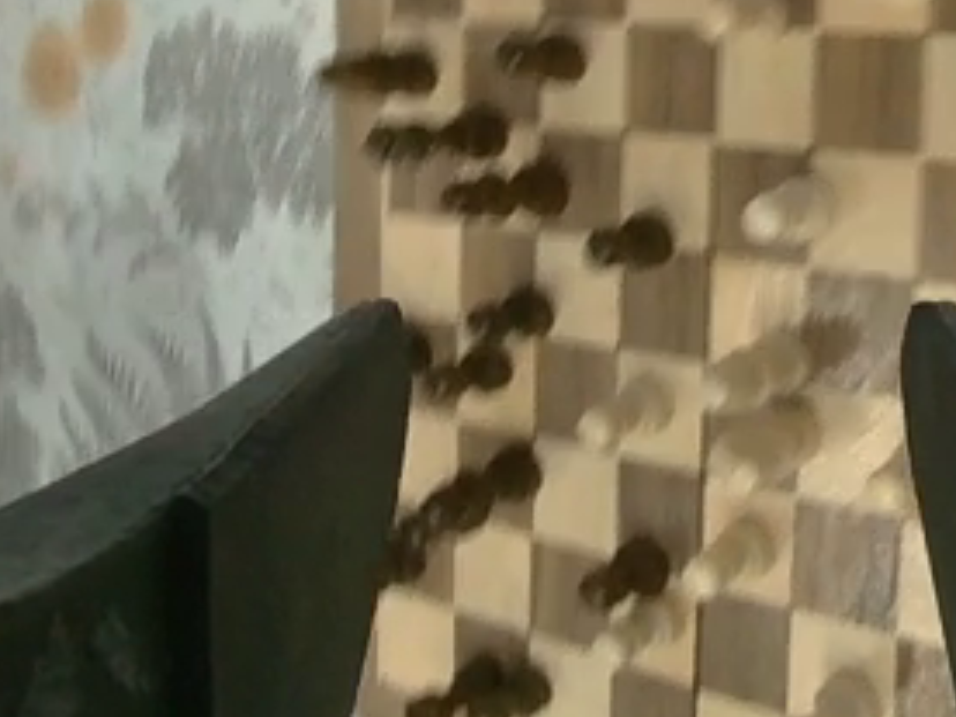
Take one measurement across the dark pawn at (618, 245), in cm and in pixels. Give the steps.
Actual size: about 2.5 cm
Opposite edges: (585, 252), (670, 235)
Apparent size = sqrt((670 - 585)^2 + (252 - 235)^2) = 87 px
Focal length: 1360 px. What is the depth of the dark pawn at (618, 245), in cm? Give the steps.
Depth = focal length * actual size / apparent size = 1360 * 2.5 / 87 = 39.1 cm
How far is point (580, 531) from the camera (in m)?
0.397
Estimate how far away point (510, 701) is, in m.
0.398
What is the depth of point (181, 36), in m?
0.514
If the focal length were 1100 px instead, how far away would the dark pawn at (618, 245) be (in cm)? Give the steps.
Depth = focal length * actual size / apparent size = 1100 * 2.5 / 87 = 31.6 cm
